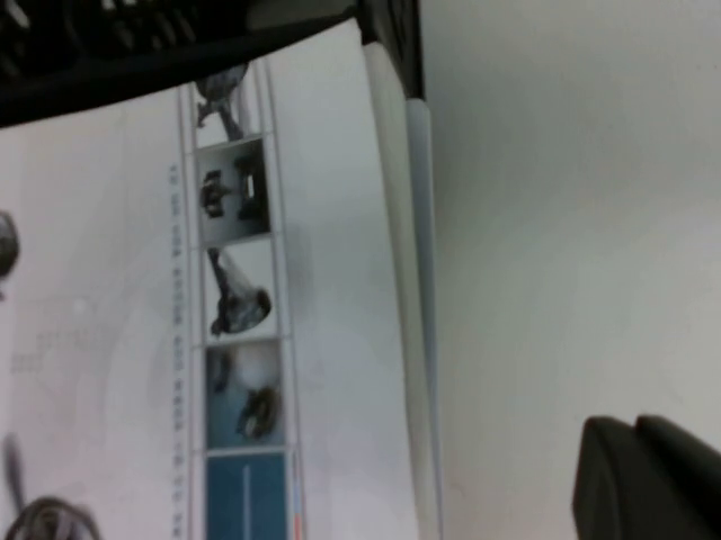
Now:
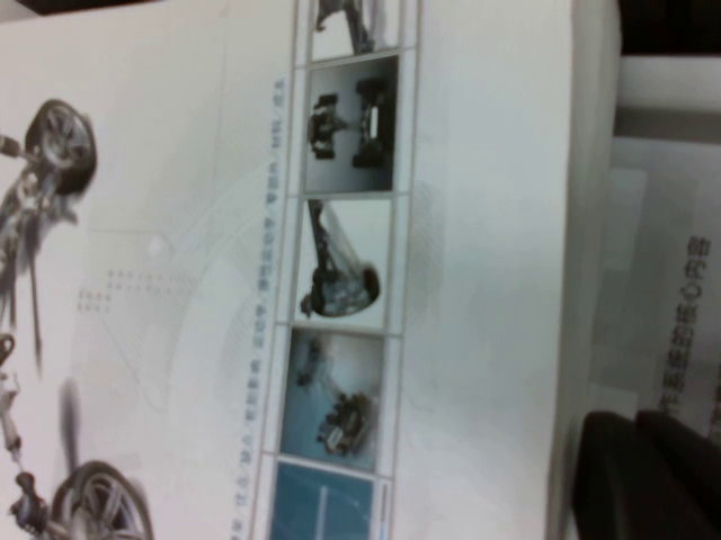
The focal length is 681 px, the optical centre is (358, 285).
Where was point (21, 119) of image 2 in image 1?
out of view
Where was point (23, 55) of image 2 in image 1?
out of view
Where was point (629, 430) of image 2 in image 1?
on the gripper
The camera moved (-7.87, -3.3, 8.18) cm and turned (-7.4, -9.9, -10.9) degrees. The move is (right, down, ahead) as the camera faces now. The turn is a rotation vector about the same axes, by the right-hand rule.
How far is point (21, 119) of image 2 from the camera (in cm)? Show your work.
In image 1: out of view, so can't triangulate
Depth by eye ~ 17.2 cm
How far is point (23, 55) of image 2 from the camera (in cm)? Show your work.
In image 1: out of view, so can't triangulate
Depth by eye ~ 17.4 cm
